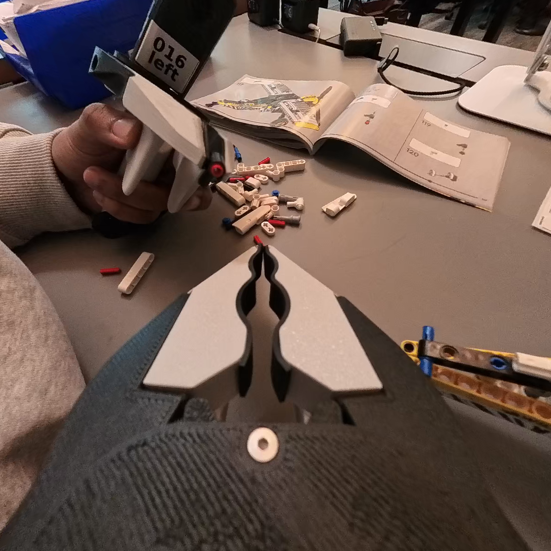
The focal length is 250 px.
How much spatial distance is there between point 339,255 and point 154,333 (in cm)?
16.6

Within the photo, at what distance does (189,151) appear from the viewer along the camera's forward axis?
104mm

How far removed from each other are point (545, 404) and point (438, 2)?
7.529 ft

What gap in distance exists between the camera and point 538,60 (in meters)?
0.327

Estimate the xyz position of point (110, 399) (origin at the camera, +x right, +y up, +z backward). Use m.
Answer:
(-0.040, -0.030, -0.060)

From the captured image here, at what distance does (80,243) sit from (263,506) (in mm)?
264

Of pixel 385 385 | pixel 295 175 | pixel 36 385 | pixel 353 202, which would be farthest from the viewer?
pixel 295 175

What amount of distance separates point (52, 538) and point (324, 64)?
558mm

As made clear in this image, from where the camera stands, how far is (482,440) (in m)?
0.145

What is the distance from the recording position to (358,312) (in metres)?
0.089

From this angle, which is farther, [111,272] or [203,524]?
[111,272]

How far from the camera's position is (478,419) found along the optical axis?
150mm

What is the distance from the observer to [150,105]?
4.36 inches

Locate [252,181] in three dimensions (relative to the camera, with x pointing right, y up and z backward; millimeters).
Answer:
(-23, 97, -254)

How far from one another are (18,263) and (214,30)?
215 millimetres

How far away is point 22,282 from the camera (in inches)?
6.05

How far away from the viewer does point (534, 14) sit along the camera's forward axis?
2.271 metres

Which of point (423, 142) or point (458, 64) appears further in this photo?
point (458, 64)

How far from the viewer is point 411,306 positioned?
18.7cm

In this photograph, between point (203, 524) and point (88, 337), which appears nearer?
point (203, 524)

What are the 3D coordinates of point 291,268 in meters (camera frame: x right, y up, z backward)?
(0.007, 0.003, -0.111)

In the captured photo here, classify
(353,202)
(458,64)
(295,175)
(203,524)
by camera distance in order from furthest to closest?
(458,64) > (295,175) > (353,202) > (203,524)

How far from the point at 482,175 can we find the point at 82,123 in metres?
0.339
